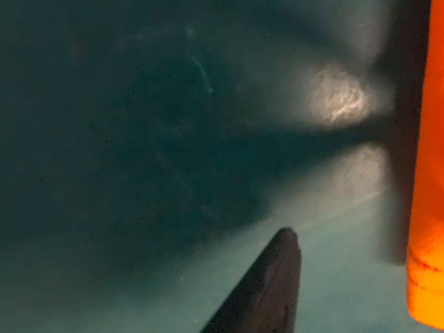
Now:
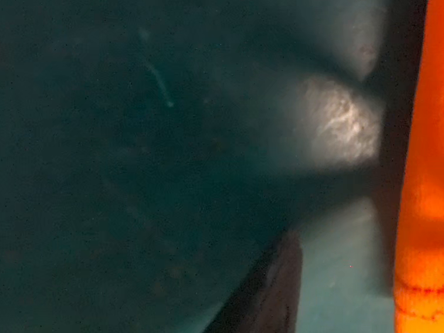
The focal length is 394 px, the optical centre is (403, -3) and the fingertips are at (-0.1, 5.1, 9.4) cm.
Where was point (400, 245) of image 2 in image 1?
[412, 226]
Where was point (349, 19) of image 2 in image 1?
[358, 18]
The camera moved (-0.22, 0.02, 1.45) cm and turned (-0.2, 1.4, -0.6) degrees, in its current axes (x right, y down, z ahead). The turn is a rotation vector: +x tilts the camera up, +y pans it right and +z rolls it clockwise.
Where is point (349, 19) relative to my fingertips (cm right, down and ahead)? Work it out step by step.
Match in image 1: (358, 18)
Lens distortion: small
Without the rotation = (358, 18) rotated by (0.2, -1.4, 0.6) degrees = (348, 16)
Shift in y = 16 - 19 = -3 px, too small to triangulate
Depth ~ 9.0 cm
Right of the camera = (x - centre x) * depth / focal length = (349 - 403) * 9.0 / 394 = -1.2 cm
Down from the camera = (y - centre y) * depth / focal length = (19 - (-3)) * 9.0 / 394 = 0.5 cm
Offset = (right, down, depth) - fingertips = (-1.2, 0.5, 9.0) - (-0.1, 5.1, 9.4) = (-1.1, -4.6, -0.4) cm
Between the fingers? no
